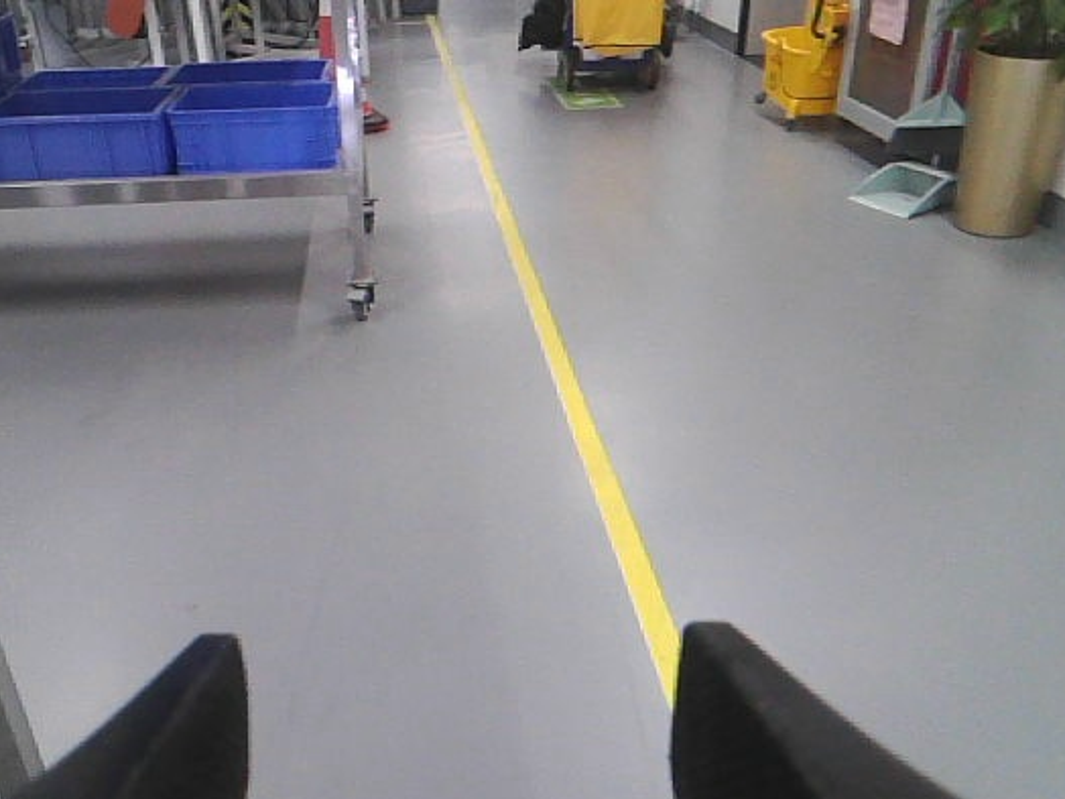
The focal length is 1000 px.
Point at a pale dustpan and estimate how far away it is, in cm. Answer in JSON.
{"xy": [903, 190], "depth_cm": 358.1}
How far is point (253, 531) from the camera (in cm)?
193.9
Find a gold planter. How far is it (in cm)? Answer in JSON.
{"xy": [1011, 135], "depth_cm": 306.6}
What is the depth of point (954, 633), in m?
1.648
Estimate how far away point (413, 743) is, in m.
1.360
